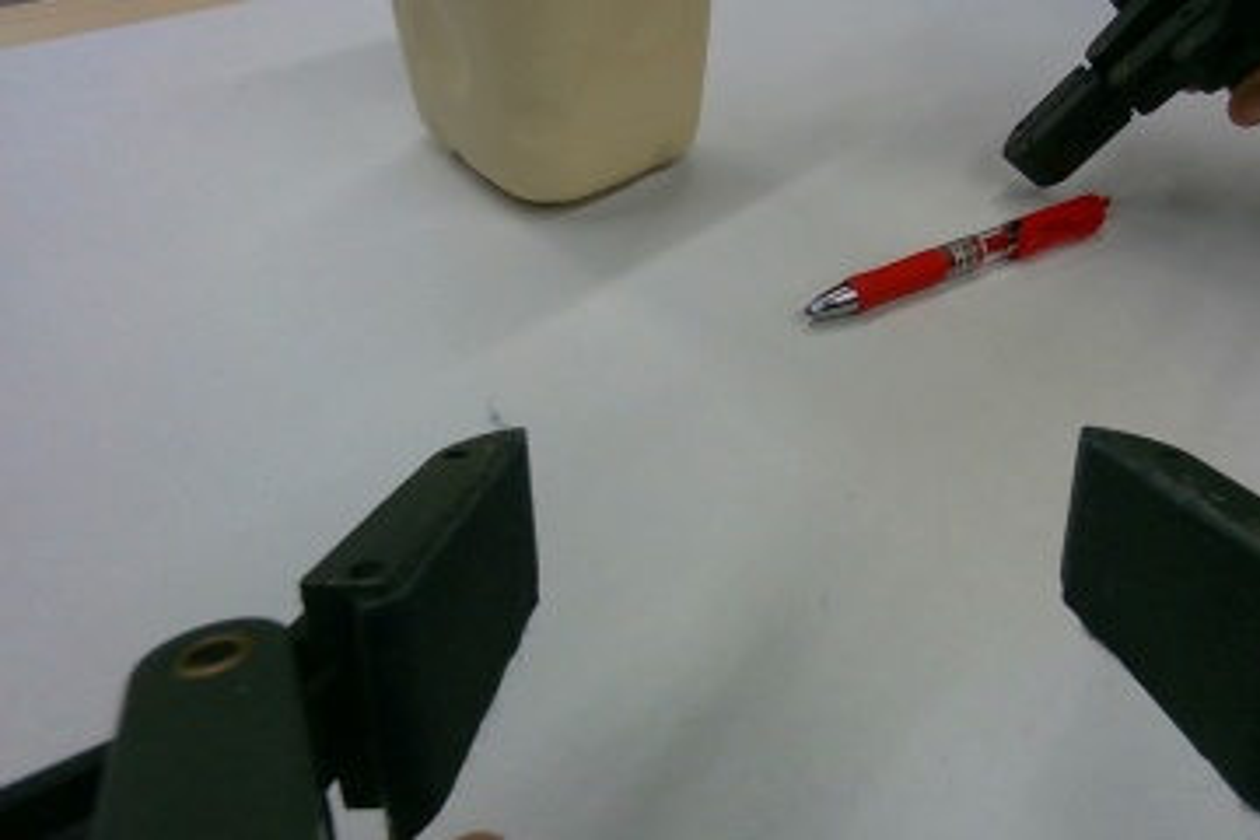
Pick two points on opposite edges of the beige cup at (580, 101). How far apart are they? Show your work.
Actual size ≈ 9.6 cm
Endpoints: (418, 101), (698, 101)
Size in the image = 698 - 418 = 280 px
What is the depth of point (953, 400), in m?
0.225
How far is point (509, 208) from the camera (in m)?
0.262
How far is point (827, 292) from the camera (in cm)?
24.1
